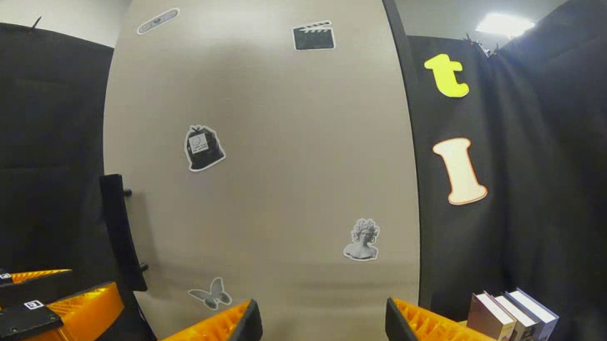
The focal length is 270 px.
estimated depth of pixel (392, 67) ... 10.6 inches
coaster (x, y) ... Not in the image
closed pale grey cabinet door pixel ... (262, 196)
